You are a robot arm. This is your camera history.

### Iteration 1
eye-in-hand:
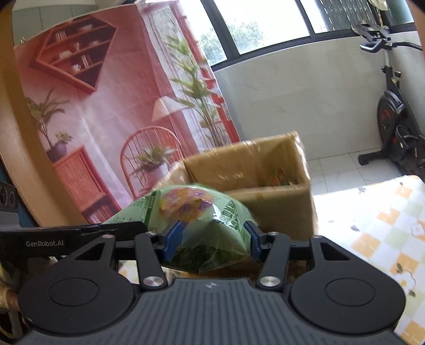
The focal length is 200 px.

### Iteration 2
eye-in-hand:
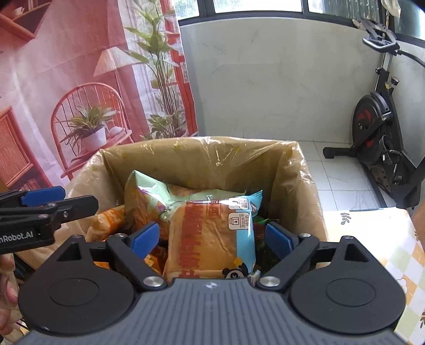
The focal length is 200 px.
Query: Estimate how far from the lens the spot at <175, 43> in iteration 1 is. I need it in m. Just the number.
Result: 1.14
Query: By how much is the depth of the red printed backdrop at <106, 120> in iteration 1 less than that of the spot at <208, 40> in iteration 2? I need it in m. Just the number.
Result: 0.22
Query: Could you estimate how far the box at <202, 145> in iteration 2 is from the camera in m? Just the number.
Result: 0.26
